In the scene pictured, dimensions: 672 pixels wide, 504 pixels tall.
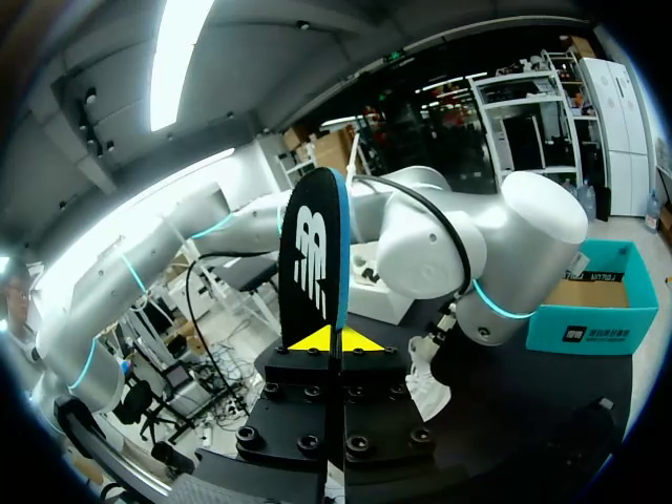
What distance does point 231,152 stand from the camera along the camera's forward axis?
4.308m

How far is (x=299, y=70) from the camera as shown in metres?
3.121

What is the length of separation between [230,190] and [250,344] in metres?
3.500

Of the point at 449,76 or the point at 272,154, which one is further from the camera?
the point at 272,154

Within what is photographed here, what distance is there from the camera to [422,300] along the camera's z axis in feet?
2.290

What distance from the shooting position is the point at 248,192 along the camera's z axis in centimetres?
463.2

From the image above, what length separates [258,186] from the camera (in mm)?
4799

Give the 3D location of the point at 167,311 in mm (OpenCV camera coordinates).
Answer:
(-3303, 1239, 3262)

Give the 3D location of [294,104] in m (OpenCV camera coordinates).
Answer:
(-0.881, -2.928, 3.821)

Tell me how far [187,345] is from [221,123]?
4.607m

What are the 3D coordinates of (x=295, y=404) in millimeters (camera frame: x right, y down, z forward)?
(-15, 56, 64)

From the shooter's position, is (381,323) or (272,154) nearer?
(381,323)

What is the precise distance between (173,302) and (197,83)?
388.1 centimetres

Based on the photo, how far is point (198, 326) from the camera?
9.533ft

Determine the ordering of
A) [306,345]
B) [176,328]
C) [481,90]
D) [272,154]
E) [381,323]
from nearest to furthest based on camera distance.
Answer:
[306,345]
[381,323]
[481,90]
[176,328]
[272,154]

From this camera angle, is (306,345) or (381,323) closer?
(306,345)

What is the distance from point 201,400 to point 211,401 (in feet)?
0.322

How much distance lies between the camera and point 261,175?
15.860 ft

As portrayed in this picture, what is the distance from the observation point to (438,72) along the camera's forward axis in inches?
89.57

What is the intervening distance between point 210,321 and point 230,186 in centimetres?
290.4

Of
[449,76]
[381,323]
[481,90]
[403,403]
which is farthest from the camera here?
[449,76]

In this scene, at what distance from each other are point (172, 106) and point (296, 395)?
2.370 meters

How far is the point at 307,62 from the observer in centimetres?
291.6
